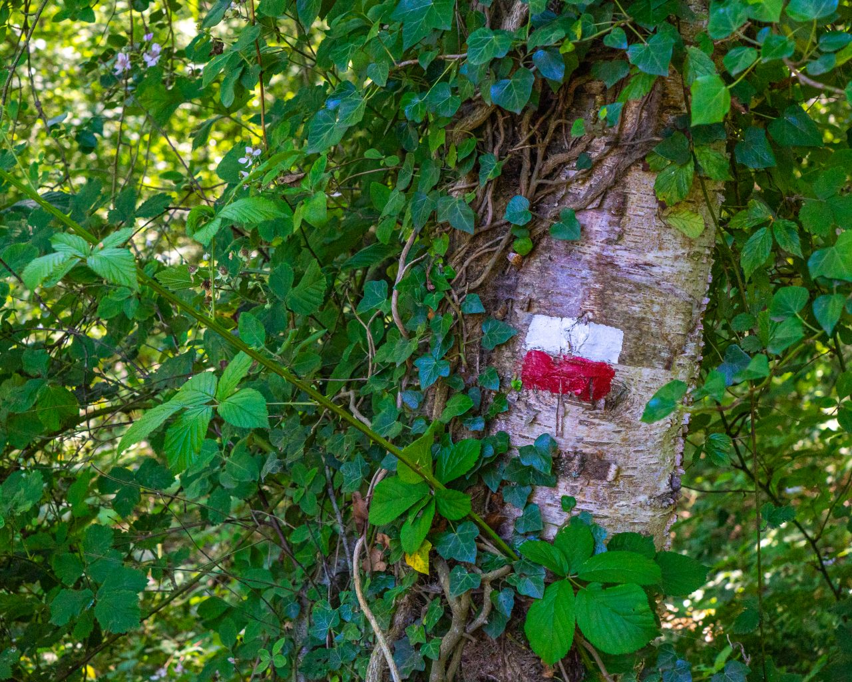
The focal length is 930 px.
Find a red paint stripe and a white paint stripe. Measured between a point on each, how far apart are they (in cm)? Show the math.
Red paint stripe: at (568, 375), depth: about 100.0 cm
White paint stripe: at (574, 338), depth: about 99.9 cm
Difference across the image: about 4.0 cm
Depth difference = 100.0 - 99.9 = 0.1 cm
Distance = sqrt(difference across the image^2 + depth difference^2) = sqrt(4.0^2 + 0.1^2) = 4.0 cm
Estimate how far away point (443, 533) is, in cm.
100.6
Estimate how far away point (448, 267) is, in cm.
105.7
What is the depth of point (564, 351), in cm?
100.3
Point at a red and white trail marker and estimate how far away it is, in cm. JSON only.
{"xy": [571, 356], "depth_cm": 100.0}
